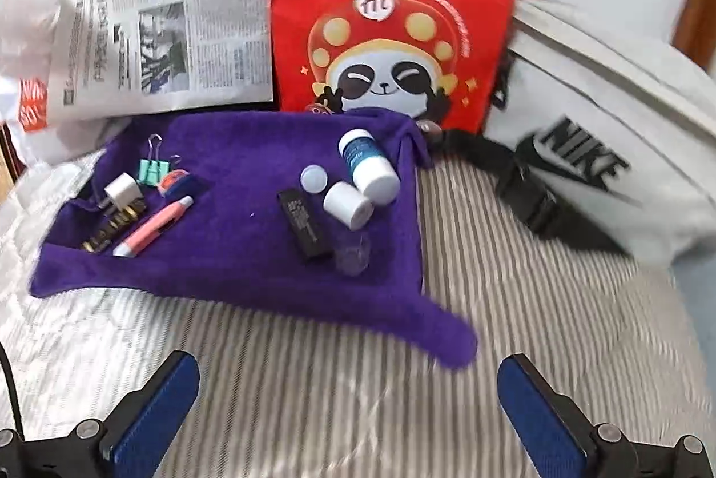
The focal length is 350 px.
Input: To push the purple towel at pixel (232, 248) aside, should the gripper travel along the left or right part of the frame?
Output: left
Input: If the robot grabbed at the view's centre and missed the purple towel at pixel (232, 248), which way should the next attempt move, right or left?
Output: left
